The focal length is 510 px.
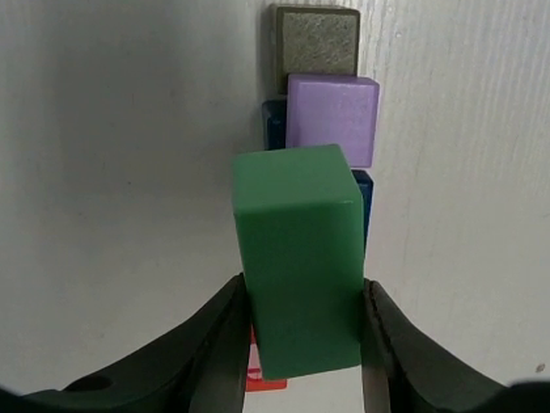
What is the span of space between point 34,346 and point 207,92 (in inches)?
5.80

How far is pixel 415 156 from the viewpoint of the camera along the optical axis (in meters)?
0.228

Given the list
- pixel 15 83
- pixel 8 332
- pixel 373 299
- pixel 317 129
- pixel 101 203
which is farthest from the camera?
pixel 8 332

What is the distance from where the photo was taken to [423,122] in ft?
0.728

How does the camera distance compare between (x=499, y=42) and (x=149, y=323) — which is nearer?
(x=499, y=42)

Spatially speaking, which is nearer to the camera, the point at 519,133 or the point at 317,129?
the point at 317,129

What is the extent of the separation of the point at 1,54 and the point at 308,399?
21.5cm

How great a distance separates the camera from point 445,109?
0.724 ft

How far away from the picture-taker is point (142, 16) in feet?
0.653

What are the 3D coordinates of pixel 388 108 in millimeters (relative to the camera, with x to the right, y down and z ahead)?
(49, -42, 219)

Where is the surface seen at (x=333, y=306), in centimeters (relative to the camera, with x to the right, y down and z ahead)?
(1.6, 2.7, 13.7)

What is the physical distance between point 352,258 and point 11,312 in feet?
0.602

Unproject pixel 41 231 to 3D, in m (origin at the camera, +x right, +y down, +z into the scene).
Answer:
(-0.099, 0.011, 0.229)

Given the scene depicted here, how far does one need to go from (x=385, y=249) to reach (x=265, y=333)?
120 millimetres

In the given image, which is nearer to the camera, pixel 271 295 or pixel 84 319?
pixel 271 295

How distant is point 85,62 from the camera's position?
204mm

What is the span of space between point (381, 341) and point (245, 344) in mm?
45

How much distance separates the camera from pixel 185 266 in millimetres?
241

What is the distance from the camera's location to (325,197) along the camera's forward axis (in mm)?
121

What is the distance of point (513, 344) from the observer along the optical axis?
0.276 metres

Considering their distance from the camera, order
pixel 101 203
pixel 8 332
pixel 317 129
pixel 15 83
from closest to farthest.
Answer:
1. pixel 317 129
2. pixel 15 83
3. pixel 101 203
4. pixel 8 332

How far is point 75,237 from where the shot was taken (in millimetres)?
231
